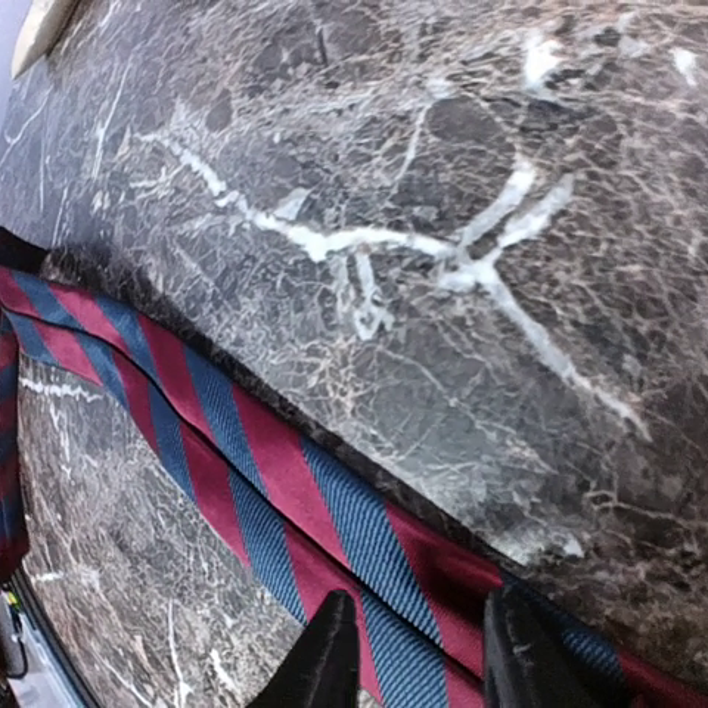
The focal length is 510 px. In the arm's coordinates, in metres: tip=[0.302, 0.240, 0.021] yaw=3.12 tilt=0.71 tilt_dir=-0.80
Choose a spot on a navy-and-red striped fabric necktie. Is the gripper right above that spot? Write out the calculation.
Navy-and-red striped fabric necktie: at (291, 509)
Where the gripper would land: (440, 597)
Gap right in the image ≈ -0.045 m
Gap up in the image ≈ 0.013 m
Image right, in the arm's axes = (cos(yaw), sin(yaw)) = (cos(3.12), sin(3.12)) = (-1.000, 0.022)
Image up, in the arm's axes = (-sin(yaw), cos(yaw)) = (-0.022, -1.000)
Move = gap right × image right + gap up × image up = -0.045 × (-1.000, 0.022) + 0.013 × (-0.022, -1.000) = (0.045, -0.014) m
Target = tip + move = (0.302, 0.240) + (0.045, -0.014) = (0.347, 0.226) m
Distance to move = √(0.045² + (-0.014)²) = 0.047 m
Lined up (within 0.02 m)? 0.047 ≥ 0.02, so no
